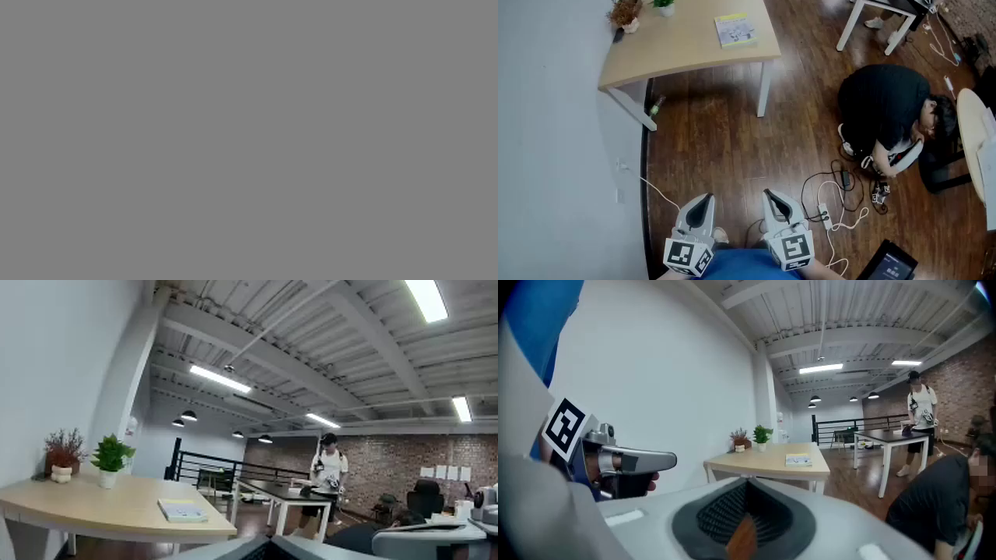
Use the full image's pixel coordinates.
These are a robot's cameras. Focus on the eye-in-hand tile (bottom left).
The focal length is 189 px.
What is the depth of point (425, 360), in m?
2.30
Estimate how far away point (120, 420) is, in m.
1.71
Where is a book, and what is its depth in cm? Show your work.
Position in the image: (184, 510)
Edges: (160, 509), (206, 514)
Size in pixels = √((206 - 160)² + (514 - 509)²) = 46 px
True size ≈ 20.7 cm
Distance = focal length × true size / size in pixels = 189 × 20.7 / 46 = 85.0 cm
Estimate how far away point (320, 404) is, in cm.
514.8
